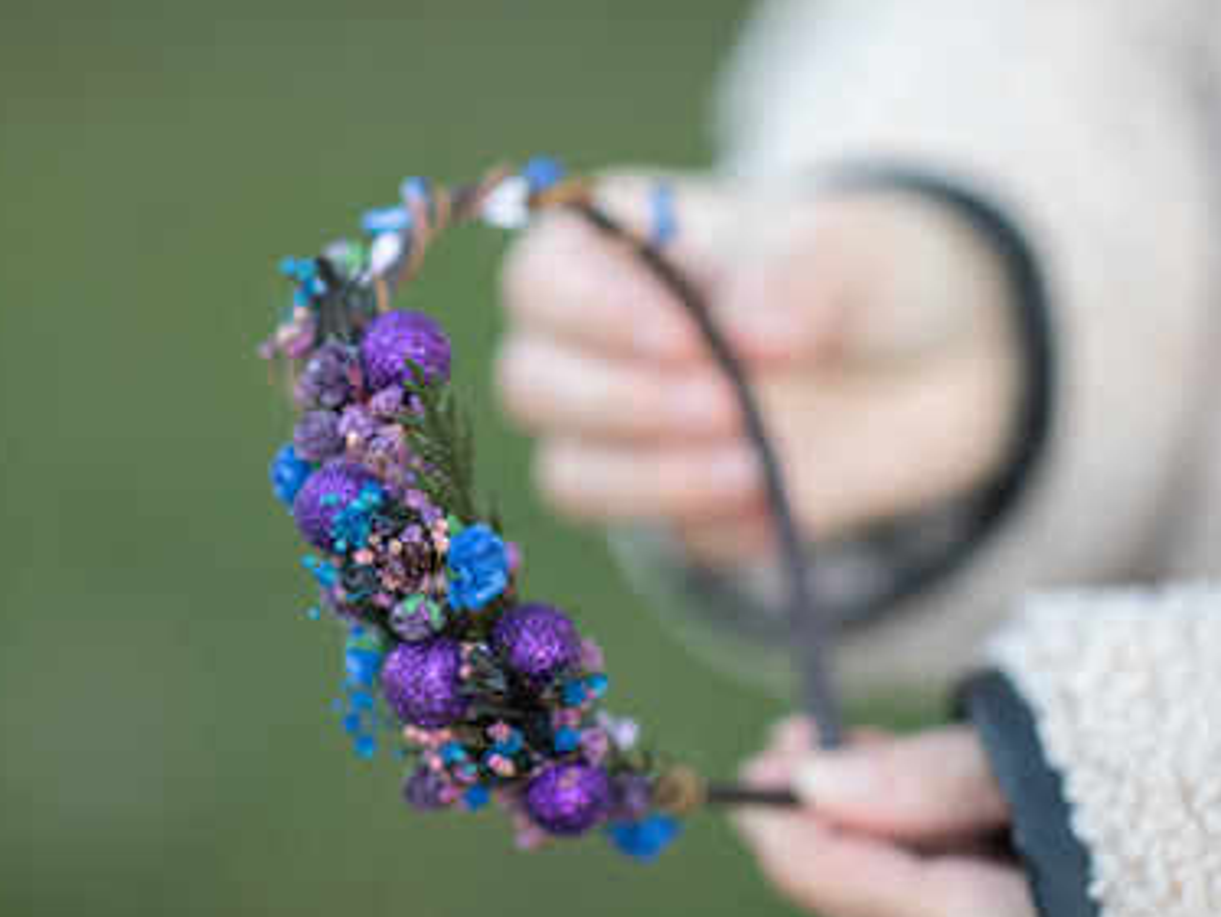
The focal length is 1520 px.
Measured point to point, point (491, 726) and the sparkly floral arrangement at (445, 553) are 1.5 in apart.
The camera is separated from the sparkly floral arrangement by 11.6 in.
The camera is separated from point (491, 726) by 12.0 in.
From where the picture was taken, point (1072, 722) is about 13.0 in away.
From where the picture was taken, point (1075, 788) is about 12.6 in away.
Looking through the camera, point (373, 556) is about 11.5 in away.
